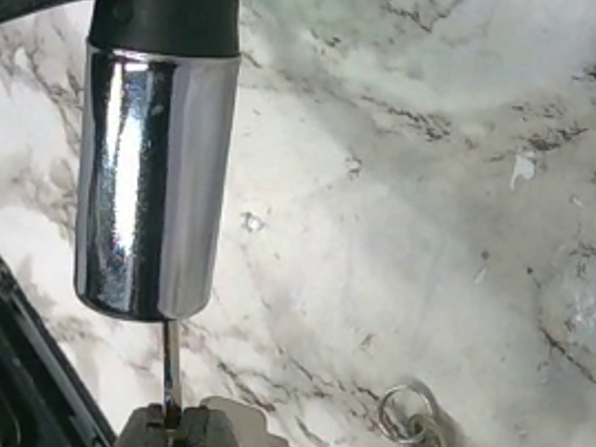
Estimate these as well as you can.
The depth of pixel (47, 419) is 14.6 in.
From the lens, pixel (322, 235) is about 9.9 in away.
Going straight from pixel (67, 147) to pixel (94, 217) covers 9.9 in.
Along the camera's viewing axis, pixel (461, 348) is 8.5 in out.
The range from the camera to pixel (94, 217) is 4.9 in.
